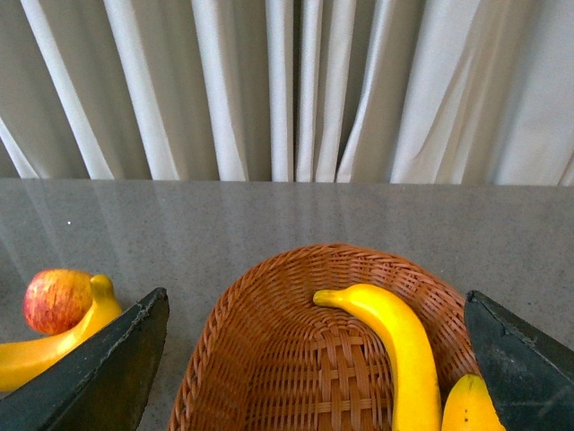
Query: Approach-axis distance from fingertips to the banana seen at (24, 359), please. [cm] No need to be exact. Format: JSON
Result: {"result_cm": 13}
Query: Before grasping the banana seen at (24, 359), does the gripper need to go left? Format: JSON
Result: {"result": true}
